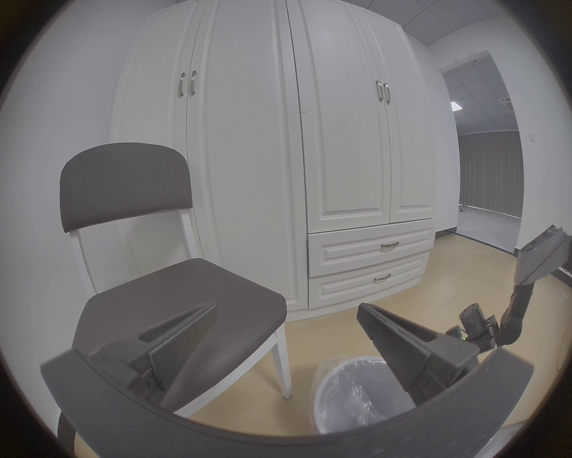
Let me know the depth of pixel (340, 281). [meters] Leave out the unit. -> 0.654
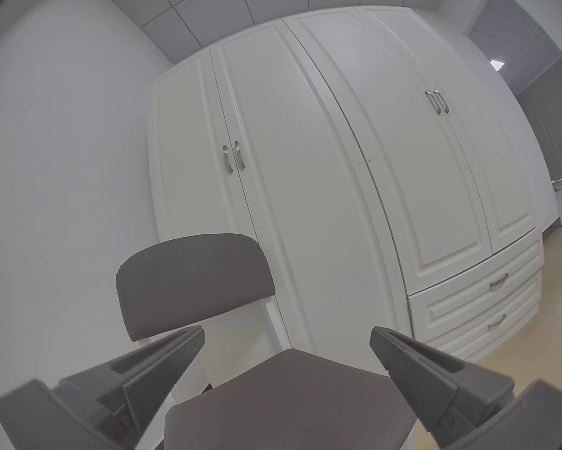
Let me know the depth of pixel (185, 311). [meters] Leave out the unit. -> 0.355
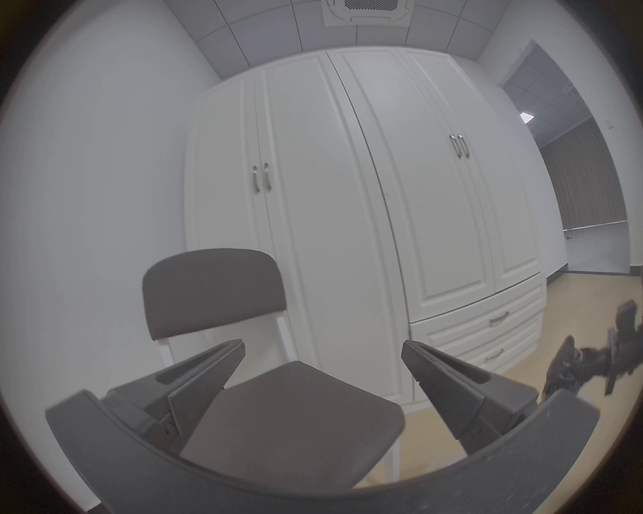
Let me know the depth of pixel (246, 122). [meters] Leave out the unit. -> 0.595
